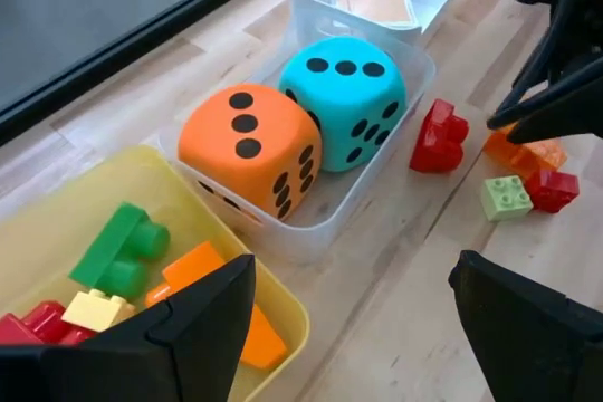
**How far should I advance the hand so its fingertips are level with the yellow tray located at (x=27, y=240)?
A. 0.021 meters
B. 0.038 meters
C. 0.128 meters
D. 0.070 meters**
C.

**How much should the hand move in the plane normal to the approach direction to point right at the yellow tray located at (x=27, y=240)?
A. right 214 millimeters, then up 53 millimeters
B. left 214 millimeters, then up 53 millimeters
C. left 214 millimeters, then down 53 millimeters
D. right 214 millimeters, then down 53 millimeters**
C.

